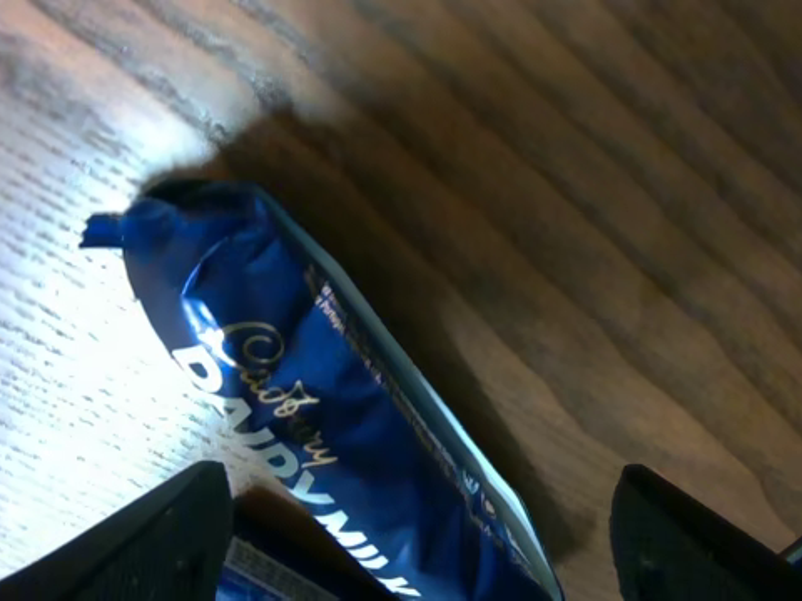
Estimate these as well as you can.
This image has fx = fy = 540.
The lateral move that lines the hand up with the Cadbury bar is 2.0 cm to the left.
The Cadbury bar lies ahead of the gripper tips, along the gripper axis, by 0.6 cm.
